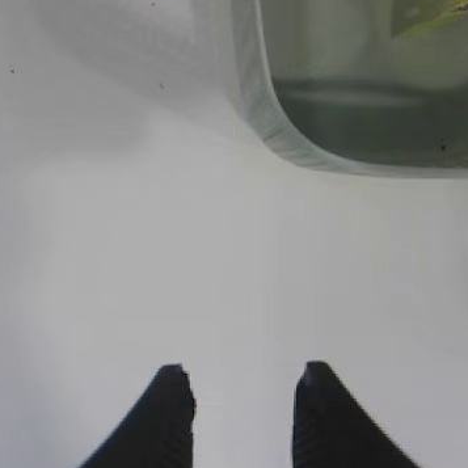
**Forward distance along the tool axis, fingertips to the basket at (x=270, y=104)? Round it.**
Something like 11 centimetres.

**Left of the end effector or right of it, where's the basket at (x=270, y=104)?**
I'm going with right.

